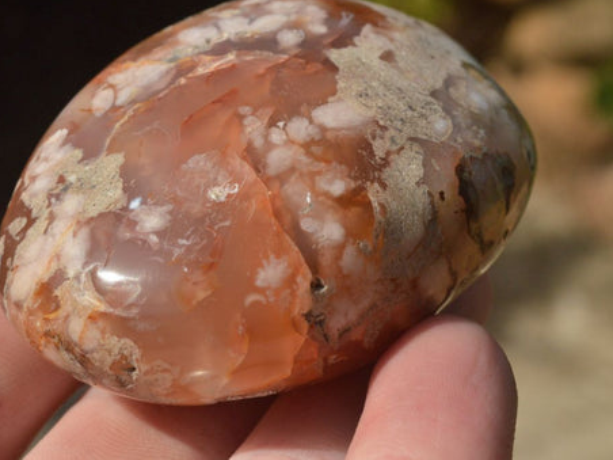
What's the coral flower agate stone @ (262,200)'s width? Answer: 1.7 in
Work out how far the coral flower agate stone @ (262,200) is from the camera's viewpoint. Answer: 6.1 in
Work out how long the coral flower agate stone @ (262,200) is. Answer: 2.4 in
